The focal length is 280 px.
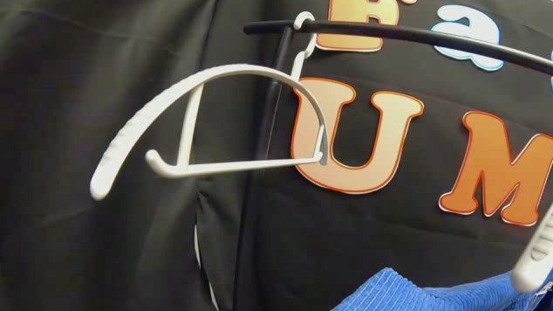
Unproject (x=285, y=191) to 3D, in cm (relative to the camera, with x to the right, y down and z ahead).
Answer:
(2.5, 11.5, 77.3)

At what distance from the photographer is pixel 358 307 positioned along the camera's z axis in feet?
0.352

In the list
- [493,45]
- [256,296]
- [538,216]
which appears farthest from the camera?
[256,296]

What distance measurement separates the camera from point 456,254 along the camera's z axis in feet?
2.072

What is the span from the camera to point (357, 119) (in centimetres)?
70.9

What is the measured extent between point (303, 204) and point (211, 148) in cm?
33.5

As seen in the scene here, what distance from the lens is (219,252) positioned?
2.814 ft

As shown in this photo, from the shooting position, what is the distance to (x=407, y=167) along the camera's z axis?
673mm

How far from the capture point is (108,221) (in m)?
0.547

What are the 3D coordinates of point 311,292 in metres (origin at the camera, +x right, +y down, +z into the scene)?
(0.098, 0.479, 0.765)

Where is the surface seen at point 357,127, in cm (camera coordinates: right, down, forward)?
(21.0, -8.8, 71.0)

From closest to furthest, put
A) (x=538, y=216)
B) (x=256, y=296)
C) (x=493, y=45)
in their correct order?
(x=493, y=45)
(x=538, y=216)
(x=256, y=296)

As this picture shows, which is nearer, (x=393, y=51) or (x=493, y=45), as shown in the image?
(x=493, y=45)

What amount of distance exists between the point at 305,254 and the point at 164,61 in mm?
722

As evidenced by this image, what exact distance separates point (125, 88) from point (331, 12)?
1.993 feet

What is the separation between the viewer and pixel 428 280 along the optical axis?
65.4 cm

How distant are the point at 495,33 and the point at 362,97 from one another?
52.7 centimetres

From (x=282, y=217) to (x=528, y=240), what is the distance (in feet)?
2.613

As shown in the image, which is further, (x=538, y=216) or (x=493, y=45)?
(x=538, y=216)

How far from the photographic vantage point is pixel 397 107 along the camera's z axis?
67.6cm

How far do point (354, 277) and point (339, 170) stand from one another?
14.26 inches

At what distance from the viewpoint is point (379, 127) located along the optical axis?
691mm

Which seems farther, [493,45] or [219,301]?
[219,301]
